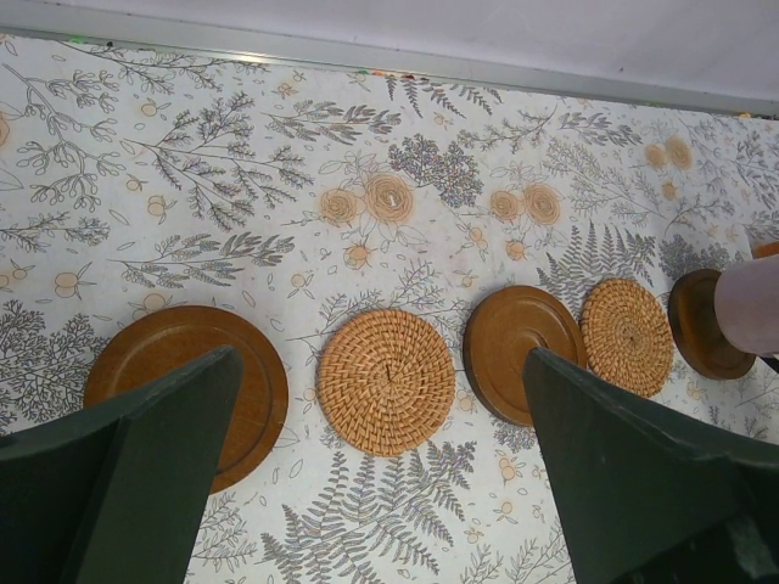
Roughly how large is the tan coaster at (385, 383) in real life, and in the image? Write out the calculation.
Actual size ≈ 9.5 cm
Opposite edges: (343, 327), (430, 436)
Apparent size = sqrt((430 - 343)^2 + (436 - 327)^2) = 139 px
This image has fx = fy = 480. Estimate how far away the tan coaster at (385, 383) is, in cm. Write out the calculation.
Distance from the camera = focal length * actual size / apparent size = 480 * 9.5 / 139 = 32.8 cm
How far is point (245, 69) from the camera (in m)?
0.339
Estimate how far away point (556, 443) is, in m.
0.123
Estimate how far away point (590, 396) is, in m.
0.103
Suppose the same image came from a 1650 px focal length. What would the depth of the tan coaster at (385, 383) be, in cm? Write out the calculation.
Distance from the camera = focal length * actual size / apparent size = 1650 * 9.5 / 139 = 112.8 cm
